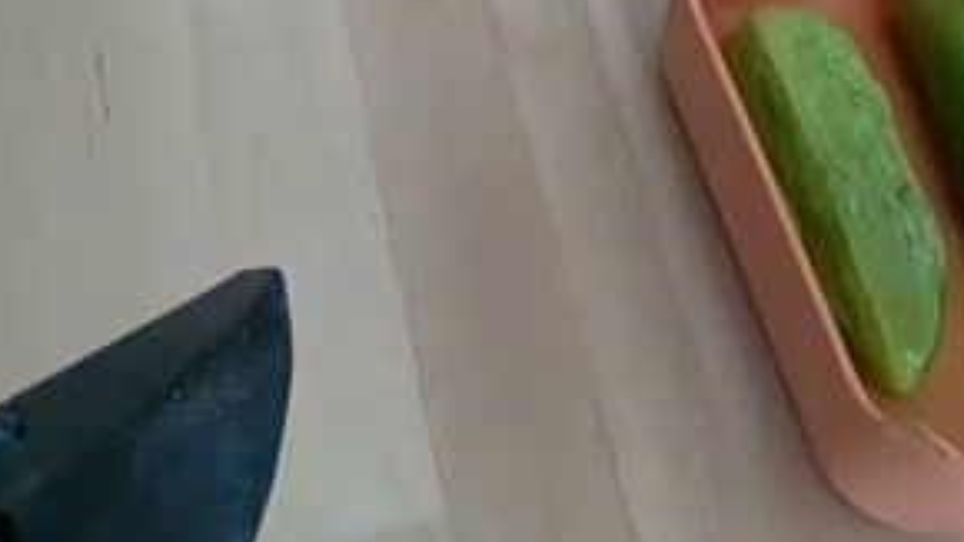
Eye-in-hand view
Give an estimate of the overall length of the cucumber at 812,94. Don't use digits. eleven centimetres
